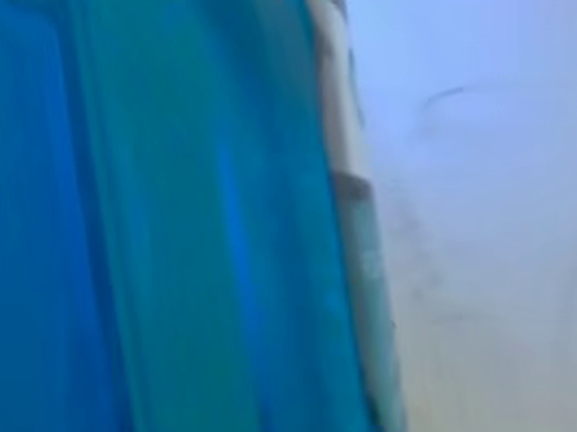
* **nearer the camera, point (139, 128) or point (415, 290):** point (139, 128)
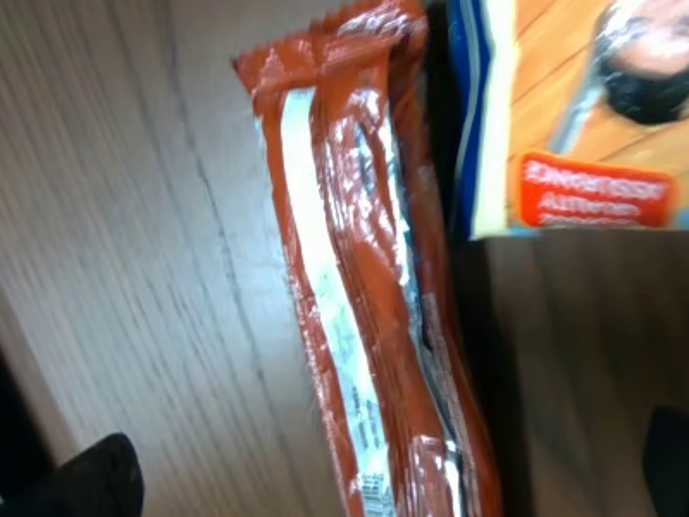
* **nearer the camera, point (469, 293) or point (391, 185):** point (391, 185)
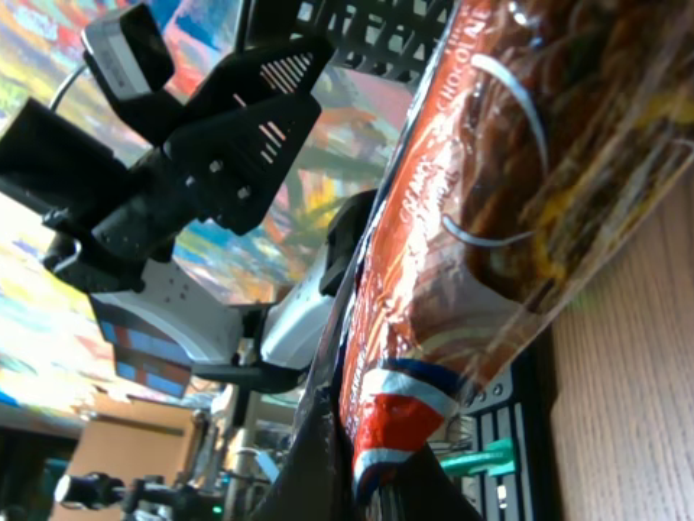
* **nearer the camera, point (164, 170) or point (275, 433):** point (164, 170)
